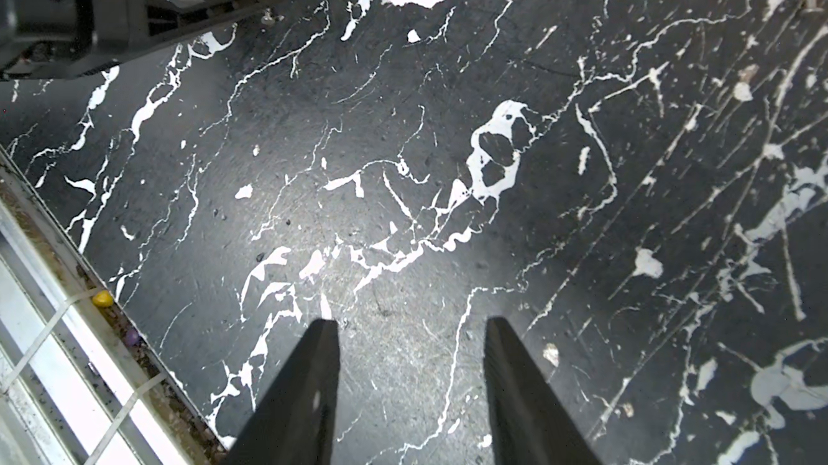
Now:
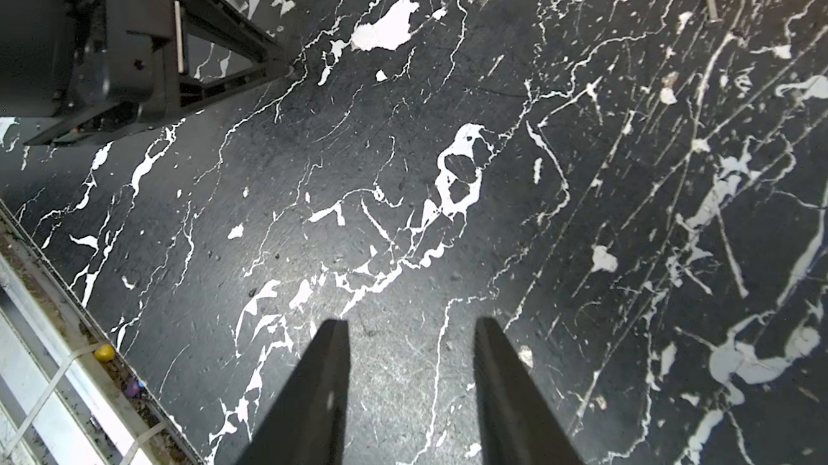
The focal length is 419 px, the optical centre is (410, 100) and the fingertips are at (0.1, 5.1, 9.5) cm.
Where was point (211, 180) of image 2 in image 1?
[218, 134]
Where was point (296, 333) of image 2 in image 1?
[305, 303]
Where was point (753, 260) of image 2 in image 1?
[816, 282]
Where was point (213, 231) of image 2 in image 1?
[220, 189]
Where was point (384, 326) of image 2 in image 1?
[400, 307]
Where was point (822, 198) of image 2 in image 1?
out of view
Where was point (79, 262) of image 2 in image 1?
[75, 206]
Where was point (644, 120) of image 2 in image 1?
[711, 117]
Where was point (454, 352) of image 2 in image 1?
[474, 342]
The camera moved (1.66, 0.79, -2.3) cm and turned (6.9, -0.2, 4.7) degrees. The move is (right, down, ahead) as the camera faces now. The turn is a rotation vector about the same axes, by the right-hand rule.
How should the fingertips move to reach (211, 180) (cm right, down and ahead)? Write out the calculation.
Same point in image 1: (218, 134)
Lens distortion: small, but non-square pixels can throw off triangulation
Estimated depth ≈ 23.5 cm
Right of the camera ≈ -11.2 cm
Down from the camera ≈ 4.2 cm
Offset = (right, down, depth) - fingertips = (-11.2, 4.2, 23.5) - (0.1, 5.1, 9.5) = (-11.3, -0.9, 14.0) cm
Between the fingers? no
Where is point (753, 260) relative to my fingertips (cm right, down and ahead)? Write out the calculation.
Same point in image 1: (816, 282)
Lens distortion: small
Without the rotation = (816, 282) rotated by (-6.9, 0.2, -4.7) degrees = (859, 309)
Shift in x = 859 - 753 = 106 px
Pixels from centre = 859 - 410 = 449 px
Depth = (focal length * move right - pixels from centre * move ahead) / shift = (419 * 1.66 - 449 * (-2.3)) / 106 = (695.54 - (-1032.7)) / 106 = 1728.24 / 106 = 16.3 cm
Right of the camera ≈ 13.4 cm
Down from the camera ≈ 5.8 cm
Offset = (right, down, depth) - fingertips = (13.4, 5.8, 16.3) - (0.1, 5.1, 9.5) = (13.3, 0.7, 6.8) cm
Between the fingers? no
